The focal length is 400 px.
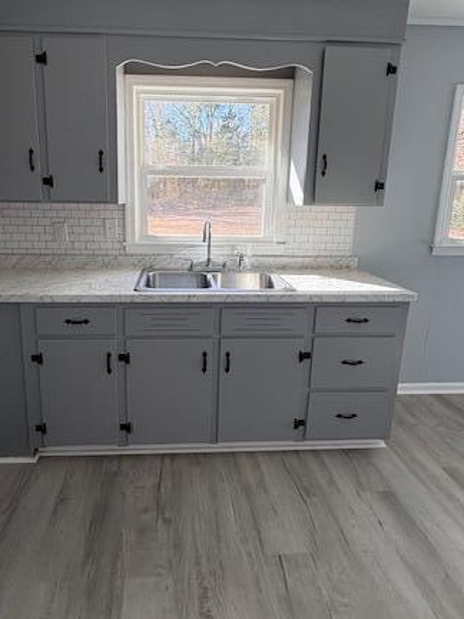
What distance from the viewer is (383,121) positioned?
225 cm

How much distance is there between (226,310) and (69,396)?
96cm

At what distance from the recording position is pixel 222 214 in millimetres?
2632

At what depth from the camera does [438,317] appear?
3.06m

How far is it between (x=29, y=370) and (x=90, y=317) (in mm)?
437

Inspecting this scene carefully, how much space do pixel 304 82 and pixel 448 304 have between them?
1.88m

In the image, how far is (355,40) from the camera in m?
2.10

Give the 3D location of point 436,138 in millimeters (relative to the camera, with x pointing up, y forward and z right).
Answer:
(1161, 2700, 1352)

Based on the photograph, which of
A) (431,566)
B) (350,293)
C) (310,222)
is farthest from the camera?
(310,222)

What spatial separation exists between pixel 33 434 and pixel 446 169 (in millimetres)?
3062

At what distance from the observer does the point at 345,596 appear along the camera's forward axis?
5.49ft

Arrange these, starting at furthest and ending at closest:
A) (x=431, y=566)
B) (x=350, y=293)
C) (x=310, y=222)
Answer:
(x=310, y=222) → (x=350, y=293) → (x=431, y=566)

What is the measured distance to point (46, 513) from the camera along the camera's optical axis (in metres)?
1.86

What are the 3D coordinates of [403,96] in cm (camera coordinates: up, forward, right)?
(141, 259, 111)

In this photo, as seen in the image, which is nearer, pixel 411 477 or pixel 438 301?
pixel 411 477

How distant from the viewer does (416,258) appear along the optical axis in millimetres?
2924

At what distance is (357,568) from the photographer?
70.5 inches

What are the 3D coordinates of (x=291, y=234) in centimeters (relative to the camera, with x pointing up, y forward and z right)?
(53, 272, 39)

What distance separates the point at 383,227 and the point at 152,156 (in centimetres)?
165

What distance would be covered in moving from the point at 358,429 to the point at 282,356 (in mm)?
657

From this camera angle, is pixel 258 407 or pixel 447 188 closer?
pixel 258 407

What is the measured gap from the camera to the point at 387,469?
2393 millimetres

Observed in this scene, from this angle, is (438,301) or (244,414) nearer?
(244,414)
